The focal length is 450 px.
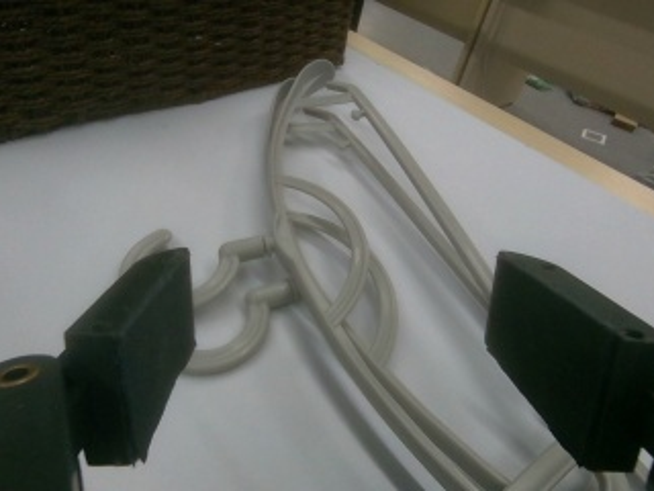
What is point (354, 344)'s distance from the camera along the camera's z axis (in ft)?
0.715

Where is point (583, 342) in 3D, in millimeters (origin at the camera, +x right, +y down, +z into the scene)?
(43, 16, 76)

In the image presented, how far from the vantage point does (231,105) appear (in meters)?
0.393

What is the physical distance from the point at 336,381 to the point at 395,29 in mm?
2060

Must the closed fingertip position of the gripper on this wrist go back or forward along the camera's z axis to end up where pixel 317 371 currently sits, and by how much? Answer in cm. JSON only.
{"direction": "forward", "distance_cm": 10.4}

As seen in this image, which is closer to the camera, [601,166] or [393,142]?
[393,142]

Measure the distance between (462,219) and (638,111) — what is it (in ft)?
4.537

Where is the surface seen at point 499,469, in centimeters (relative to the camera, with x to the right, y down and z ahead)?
(7.5, 9.7, 19.7)

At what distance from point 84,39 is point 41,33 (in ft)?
0.089

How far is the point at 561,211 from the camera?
1.169ft

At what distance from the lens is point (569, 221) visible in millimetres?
349

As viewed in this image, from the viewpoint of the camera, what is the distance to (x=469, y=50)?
5.406 feet

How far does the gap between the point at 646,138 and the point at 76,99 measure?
239.7 centimetres

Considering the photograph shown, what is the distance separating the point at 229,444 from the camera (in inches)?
7.24

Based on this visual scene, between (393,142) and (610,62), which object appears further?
(610,62)

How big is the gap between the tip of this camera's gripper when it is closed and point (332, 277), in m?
0.151

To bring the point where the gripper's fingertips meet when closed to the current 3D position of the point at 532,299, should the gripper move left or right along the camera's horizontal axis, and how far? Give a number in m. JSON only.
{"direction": "right", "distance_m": 0.038}

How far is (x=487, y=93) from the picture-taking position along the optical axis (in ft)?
6.255

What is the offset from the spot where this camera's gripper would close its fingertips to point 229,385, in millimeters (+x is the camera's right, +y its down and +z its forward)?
(-47, 58, 90)

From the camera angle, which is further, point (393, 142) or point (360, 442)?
point (393, 142)

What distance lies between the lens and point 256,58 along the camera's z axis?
1.325 feet

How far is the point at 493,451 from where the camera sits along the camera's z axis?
0.666ft

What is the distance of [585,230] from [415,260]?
14.9cm

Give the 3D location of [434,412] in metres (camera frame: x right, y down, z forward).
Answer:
(0.050, 0.078, 0.212)

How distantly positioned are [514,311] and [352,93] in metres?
0.318

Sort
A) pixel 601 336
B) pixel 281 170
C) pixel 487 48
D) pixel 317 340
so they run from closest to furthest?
pixel 601 336
pixel 317 340
pixel 281 170
pixel 487 48

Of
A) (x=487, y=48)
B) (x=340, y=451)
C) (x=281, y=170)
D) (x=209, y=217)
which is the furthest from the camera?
(x=487, y=48)
